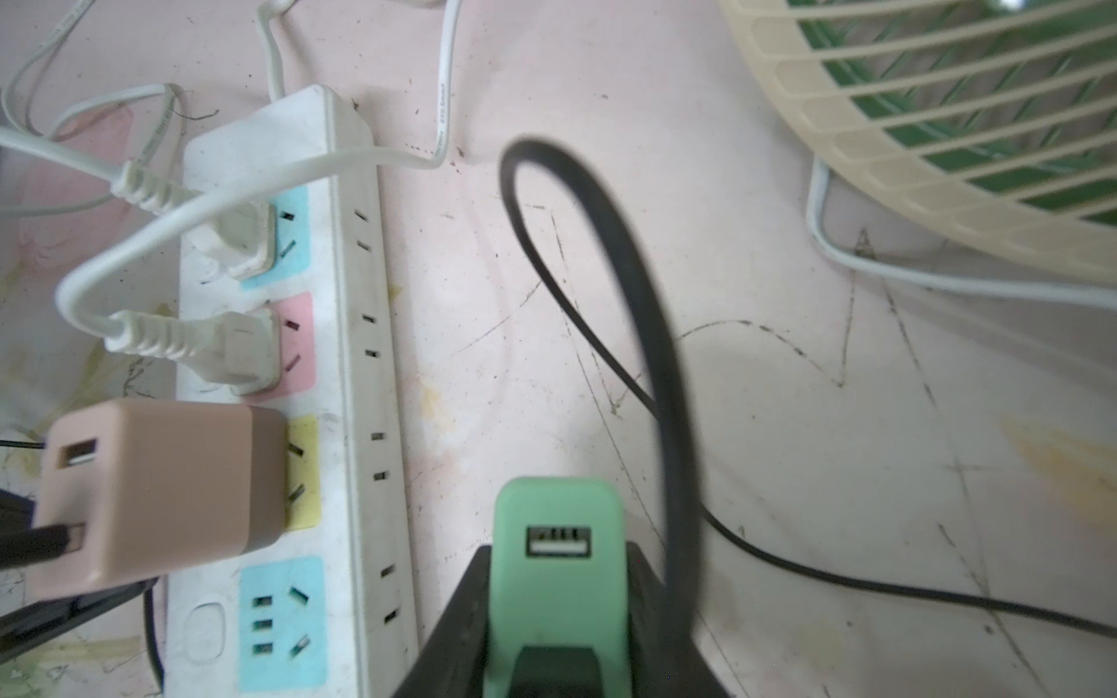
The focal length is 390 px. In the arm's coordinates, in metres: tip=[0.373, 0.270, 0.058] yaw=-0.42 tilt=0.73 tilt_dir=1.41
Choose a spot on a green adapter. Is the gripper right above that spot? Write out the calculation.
Green adapter: at (560, 565)
Where the gripper would land: (555, 569)
Gap right in the picture ≈ 0.006 m
Gap up in the picture ≈ 0.006 m
Picture right, in the arm's axes = (cos(yaw), sin(yaw)) = (cos(-0.42), sin(-0.42)) = (0.913, -0.408)
Picture up, in the arm's axes = (-sin(yaw), cos(yaw)) = (0.408, 0.913)
Move = gap right × picture right + gap up × picture up = 0.006 × (0.913, -0.408) + 0.006 × (0.408, 0.913) = (0.008, 0.003) m
New position = tip + move = (0.373, 0.270) + (0.008, 0.003) = (0.381, 0.273) m
Distance to move = √(0.008² + 0.003²) = 0.009 m
Lined up (within 0.02 m)? 0.009 < 0.02, so yes
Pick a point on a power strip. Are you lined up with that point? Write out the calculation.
Power strip: at (320, 594)
Where the gripper would land: (555, 569)
Gap right in the picture ≈ -0.078 m
Gap up in the picture ≈ -0.015 m
Picture right, in the arm's axes = (cos(yaw), sin(yaw)) = (cos(-0.42), sin(-0.42)) = (0.913, -0.408)
Picture up, in the arm's axes = (-sin(yaw), cos(yaw)) = (0.408, 0.913)
Move = gap right × picture right + gap up × picture up = -0.078 × (0.913, -0.408) + (-0.015) × (0.408, 0.913) = (-0.077, 0.018) m
New position = tip + move = (0.373, 0.270) + (-0.077, 0.018) = (0.296, 0.288) m
Distance to move = √((-0.077)² + 0.018²) = 0.079 m
Lined up (within 0.02 m)? 0.079 ≥ 0.02, so no
